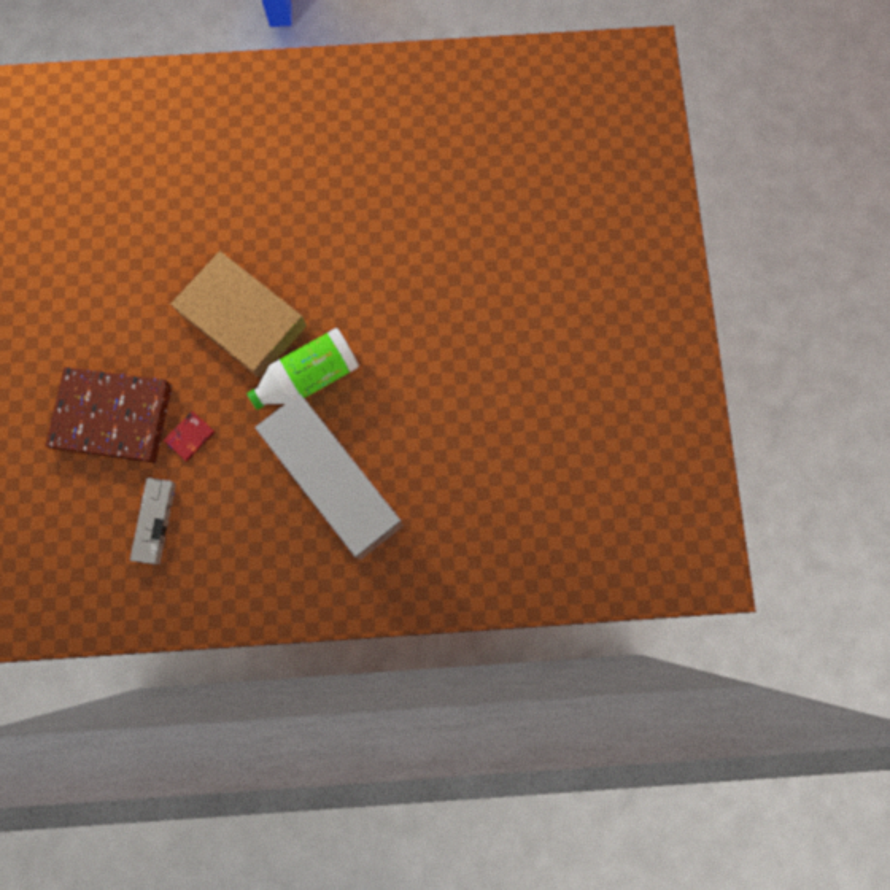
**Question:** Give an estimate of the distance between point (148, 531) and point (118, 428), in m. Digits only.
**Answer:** 0.165

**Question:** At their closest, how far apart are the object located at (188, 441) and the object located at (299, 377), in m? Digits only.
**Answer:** 0.075

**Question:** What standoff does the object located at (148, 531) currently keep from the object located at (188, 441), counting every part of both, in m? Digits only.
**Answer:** 0.037

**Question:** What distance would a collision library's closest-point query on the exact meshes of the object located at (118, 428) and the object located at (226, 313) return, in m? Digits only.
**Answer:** 0.093

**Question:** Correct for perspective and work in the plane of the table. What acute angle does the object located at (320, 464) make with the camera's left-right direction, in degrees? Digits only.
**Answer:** 51

